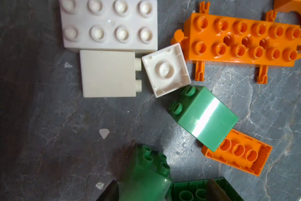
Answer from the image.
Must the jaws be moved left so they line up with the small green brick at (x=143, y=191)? Yes.
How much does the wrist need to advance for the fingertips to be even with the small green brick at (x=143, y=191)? 6 mm.
